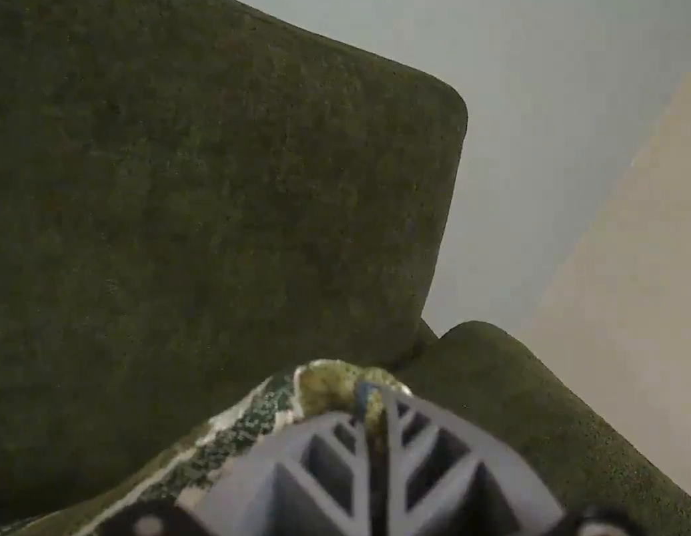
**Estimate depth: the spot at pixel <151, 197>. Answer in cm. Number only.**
49.9

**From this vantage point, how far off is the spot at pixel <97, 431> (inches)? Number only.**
20.6

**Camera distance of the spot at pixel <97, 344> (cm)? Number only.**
50.0

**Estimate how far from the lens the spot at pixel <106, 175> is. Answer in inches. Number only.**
18.7

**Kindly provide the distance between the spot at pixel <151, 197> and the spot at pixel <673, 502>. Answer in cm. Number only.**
48.2

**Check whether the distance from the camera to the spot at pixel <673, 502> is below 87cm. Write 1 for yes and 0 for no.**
1

